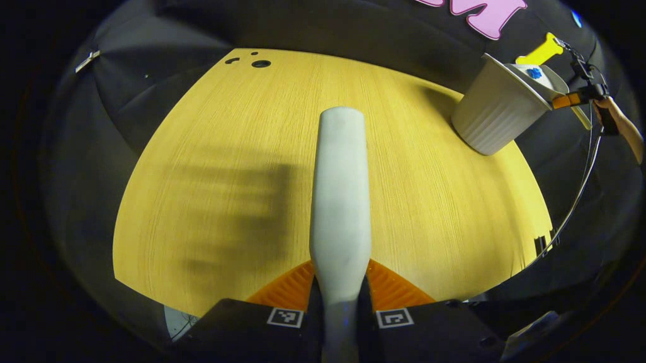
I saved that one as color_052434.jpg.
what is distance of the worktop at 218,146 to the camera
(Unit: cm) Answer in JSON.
{"result_cm": 30.3}
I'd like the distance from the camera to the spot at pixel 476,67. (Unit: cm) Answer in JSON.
{"result_cm": 41.4}
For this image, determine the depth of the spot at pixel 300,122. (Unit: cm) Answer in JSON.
{"result_cm": 35.9}
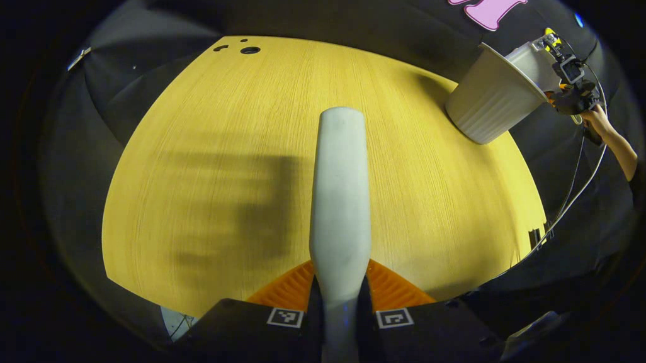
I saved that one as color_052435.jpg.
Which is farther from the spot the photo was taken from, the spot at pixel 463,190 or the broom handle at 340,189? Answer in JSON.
{"result": "spot at pixel 463,190"}
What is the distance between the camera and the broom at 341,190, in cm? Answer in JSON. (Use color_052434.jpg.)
{"result_cm": 11.8}
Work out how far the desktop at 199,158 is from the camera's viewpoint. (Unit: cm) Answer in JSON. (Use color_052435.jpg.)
{"result_cm": 25.9}
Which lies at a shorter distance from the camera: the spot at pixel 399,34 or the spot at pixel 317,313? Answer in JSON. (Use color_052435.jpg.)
{"result": "spot at pixel 317,313"}
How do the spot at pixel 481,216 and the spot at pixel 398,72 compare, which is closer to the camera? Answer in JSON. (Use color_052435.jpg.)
{"result": "spot at pixel 481,216"}
